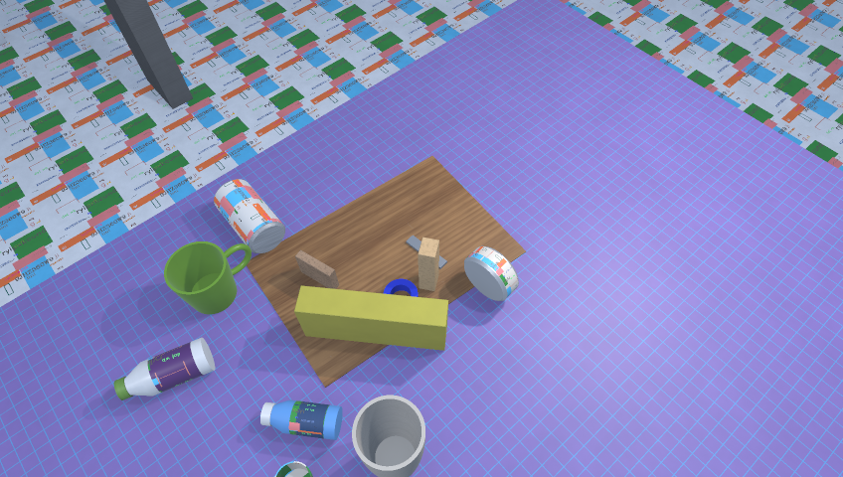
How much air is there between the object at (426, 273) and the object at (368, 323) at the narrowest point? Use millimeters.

55 millimetres

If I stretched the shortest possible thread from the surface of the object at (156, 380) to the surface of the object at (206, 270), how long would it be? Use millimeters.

48 millimetres

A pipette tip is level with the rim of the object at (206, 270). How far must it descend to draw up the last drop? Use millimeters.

77 millimetres

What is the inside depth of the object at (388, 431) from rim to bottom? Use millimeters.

132 millimetres

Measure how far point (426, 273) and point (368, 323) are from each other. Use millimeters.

121 millimetres

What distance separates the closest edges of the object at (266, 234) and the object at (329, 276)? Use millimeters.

60 millimetres

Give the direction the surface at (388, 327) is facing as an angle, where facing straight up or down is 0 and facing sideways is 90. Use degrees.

90°

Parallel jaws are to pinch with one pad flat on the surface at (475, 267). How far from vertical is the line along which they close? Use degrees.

89°

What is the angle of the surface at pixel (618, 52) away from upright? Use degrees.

90°

